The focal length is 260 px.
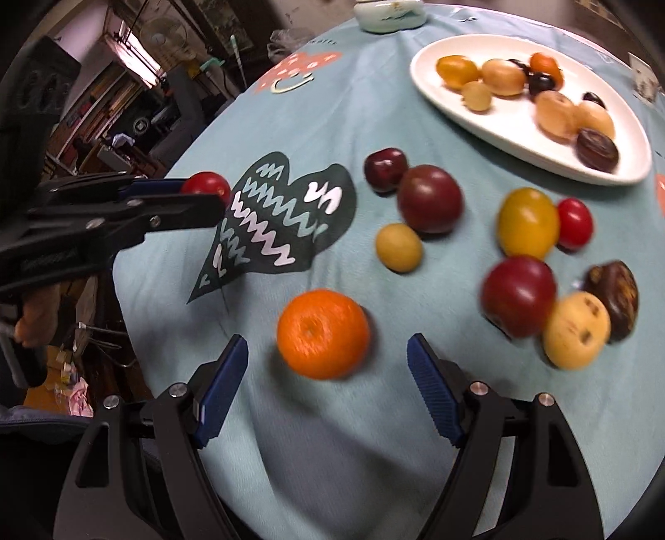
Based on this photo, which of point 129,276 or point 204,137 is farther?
point 204,137

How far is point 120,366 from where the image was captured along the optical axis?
1.085 meters

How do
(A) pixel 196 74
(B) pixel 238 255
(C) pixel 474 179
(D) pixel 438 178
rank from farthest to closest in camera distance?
1. (A) pixel 196 74
2. (B) pixel 238 255
3. (C) pixel 474 179
4. (D) pixel 438 178

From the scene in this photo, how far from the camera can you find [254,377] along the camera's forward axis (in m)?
0.149

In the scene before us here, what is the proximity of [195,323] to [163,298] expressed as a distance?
2.57 inches

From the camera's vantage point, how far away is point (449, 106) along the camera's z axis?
13.6 cm

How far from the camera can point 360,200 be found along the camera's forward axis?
16.9 centimetres

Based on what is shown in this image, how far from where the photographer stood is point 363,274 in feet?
0.487

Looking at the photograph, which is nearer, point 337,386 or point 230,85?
point 337,386

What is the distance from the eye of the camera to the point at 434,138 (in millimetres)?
165

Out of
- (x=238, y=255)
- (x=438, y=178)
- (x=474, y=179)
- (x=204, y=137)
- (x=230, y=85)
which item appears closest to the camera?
(x=438, y=178)

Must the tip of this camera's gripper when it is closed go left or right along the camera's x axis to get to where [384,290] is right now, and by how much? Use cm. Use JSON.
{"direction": "right", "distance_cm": 3.0}

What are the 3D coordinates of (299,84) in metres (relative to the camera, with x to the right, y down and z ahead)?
(-0.041, -0.257, 0.280)

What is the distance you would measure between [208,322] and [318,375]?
0.371 feet

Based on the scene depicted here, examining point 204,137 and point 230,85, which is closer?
point 204,137

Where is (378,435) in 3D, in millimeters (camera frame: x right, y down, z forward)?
(26, 85, 110)

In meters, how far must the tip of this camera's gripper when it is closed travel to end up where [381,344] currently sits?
0.027

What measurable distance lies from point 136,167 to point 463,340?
3179 mm

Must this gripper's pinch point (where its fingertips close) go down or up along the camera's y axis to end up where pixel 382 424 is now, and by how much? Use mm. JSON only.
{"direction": "down", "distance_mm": 42}

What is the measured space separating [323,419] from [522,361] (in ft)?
0.364

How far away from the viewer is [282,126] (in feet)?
0.806

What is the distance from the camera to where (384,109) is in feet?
0.651

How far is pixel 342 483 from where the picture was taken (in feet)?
0.342

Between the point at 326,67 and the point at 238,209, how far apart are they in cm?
25.6

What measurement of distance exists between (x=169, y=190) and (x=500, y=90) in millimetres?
271

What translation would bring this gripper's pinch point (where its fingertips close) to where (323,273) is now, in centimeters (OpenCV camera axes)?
(-0.4, -3.5, 2.9)

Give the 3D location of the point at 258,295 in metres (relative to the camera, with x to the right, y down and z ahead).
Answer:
(-0.048, 0.016, 0.171)
